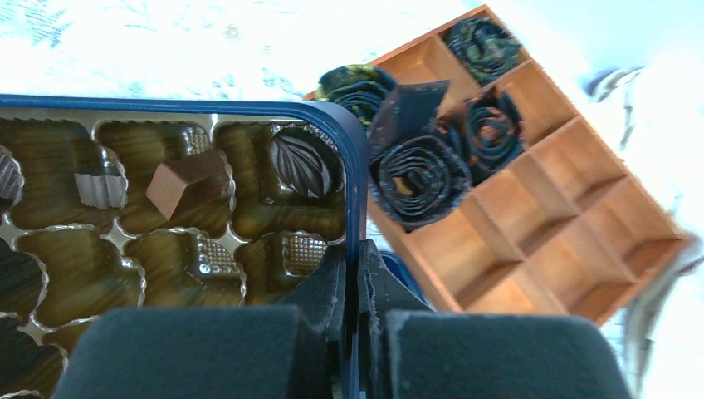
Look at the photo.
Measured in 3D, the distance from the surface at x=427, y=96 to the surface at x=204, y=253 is twenty-five centimetres.
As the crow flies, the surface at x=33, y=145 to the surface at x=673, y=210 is fifty-three centimetres.
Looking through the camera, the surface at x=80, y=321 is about fourteen centimetres away.
